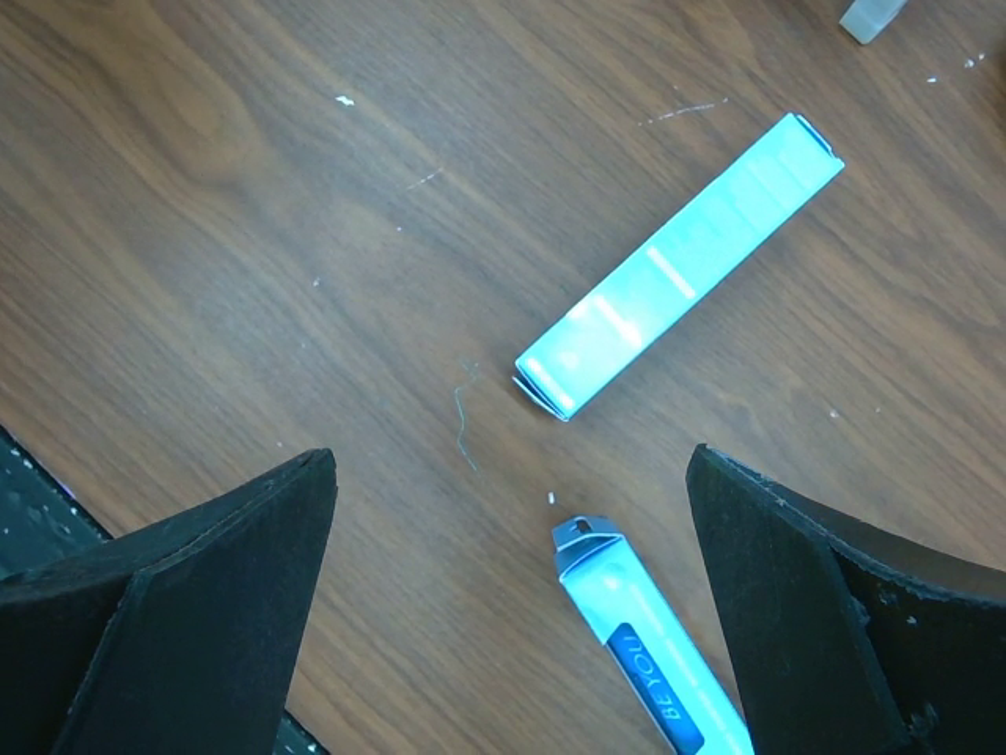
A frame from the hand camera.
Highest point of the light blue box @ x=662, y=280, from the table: 3.8 cm.
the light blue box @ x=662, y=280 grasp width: 3.2 cm.
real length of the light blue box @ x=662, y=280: 16.1 cm.
